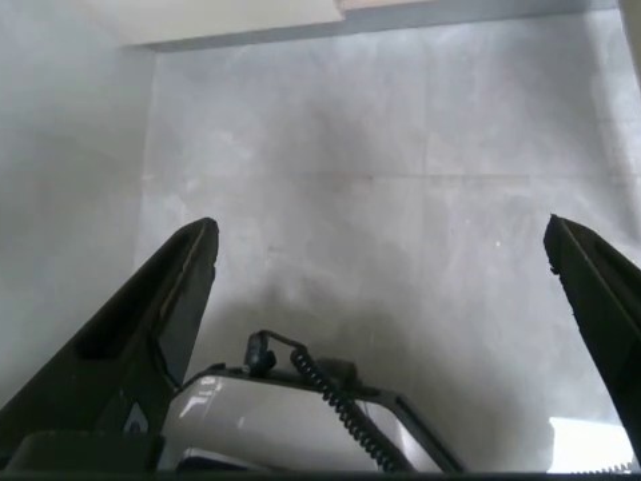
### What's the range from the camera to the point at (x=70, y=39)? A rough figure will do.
74 cm.

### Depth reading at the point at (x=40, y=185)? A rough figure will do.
72 cm.

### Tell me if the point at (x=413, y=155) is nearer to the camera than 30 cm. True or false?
False.

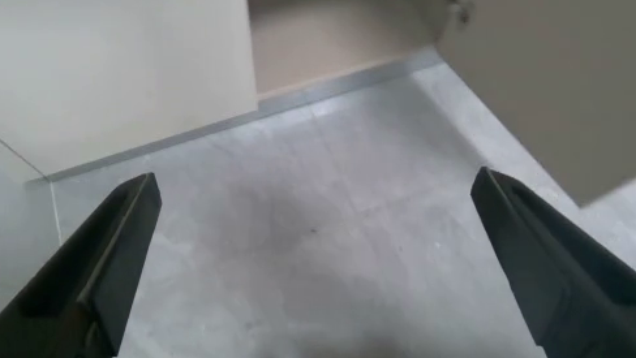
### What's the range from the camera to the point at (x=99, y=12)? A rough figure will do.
50 cm.

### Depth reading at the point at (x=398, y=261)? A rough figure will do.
82 cm.

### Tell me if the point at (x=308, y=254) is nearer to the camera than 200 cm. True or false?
True.

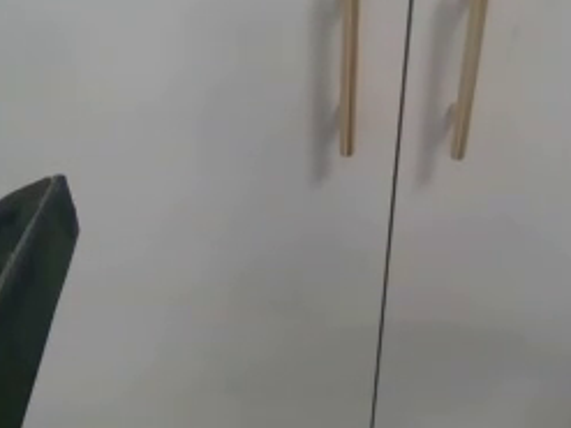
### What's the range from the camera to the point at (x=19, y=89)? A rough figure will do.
56 cm.

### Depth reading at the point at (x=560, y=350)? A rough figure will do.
71 cm.

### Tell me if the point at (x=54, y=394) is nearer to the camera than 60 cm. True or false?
False.

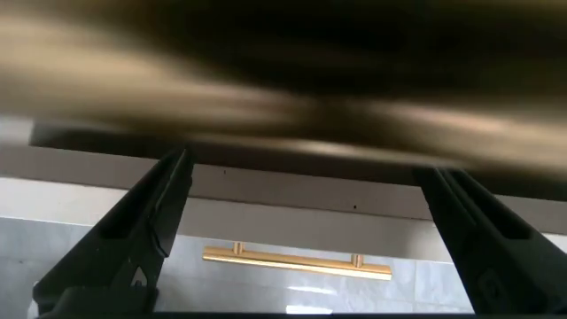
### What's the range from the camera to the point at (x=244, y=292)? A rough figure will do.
65 cm.

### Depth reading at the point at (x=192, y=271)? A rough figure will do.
64 cm.

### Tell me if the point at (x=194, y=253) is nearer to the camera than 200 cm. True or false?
True.

